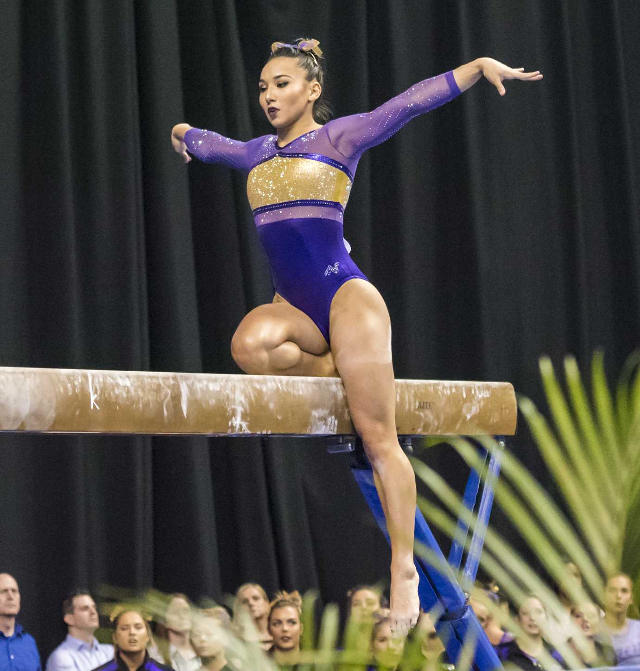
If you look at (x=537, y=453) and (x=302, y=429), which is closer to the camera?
(x=302, y=429)

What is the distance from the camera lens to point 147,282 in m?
9.37

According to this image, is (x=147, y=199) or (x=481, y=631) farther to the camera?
(x=147, y=199)

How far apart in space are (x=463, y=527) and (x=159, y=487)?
400 centimetres

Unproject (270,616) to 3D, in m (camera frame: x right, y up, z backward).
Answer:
(-0.21, -1.18, -8.29)

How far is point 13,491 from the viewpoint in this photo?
8.42m

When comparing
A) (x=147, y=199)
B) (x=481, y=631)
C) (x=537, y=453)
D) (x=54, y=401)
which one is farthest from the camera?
(x=537, y=453)

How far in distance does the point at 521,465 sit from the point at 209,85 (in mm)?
2863

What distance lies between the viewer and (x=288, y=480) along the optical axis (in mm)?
9898

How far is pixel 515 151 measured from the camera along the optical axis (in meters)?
11.8

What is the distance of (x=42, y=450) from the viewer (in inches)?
340

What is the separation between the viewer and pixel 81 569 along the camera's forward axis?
8.47m

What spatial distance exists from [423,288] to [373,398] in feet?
20.9

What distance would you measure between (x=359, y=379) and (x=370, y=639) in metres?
3.50

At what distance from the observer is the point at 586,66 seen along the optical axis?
40.8 ft

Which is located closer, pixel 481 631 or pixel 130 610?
pixel 481 631

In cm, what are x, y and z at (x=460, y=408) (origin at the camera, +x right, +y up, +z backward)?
(38, -20, -534)

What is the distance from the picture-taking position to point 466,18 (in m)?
11.4

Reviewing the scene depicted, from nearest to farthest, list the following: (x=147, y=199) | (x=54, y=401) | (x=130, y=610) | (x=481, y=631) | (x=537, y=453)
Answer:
(x=54, y=401), (x=481, y=631), (x=130, y=610), (x=147, y=199), (x=537, y=453)

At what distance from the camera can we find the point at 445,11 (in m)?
11.5

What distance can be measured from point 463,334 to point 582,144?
1795 millimetres

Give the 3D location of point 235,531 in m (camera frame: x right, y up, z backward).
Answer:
(-0.41, -0.96, -9.67)

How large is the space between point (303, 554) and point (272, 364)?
16.3 feet
